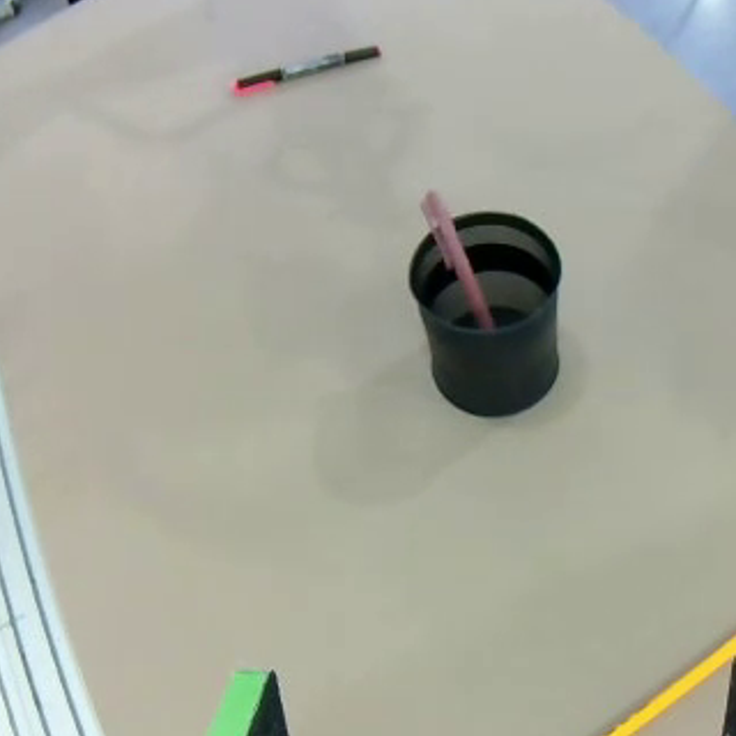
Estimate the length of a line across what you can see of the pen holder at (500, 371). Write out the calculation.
Actual size ≈ 12.2 cm
Opposite edges: (485, 212), (485, 415)
Apparent size = 415 − 212 = 203 px
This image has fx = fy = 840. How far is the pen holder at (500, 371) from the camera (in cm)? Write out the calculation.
Depth = focal length × actual size / apparent size = 840 × 12.2 / 203 = 50.5 cm
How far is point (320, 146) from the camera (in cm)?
63.0
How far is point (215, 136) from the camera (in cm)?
64.6
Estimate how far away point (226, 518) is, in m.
0.50
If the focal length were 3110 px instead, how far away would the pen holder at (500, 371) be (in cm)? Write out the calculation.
Depth = focal length × actual size / apparent size = 3110 × 12.2 / 203 = 186.9 cm
